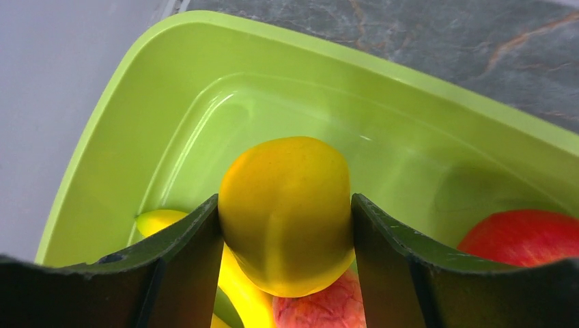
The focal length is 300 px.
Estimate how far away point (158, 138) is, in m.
0.25
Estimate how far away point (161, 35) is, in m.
0.19
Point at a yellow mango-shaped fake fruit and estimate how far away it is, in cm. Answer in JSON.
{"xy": [284, 190], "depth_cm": 11.9}
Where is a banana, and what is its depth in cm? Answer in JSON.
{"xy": [250, 300], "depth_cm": 20.8}
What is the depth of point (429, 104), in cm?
15.5
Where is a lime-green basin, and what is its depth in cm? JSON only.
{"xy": [226, 82], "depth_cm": 25.0}
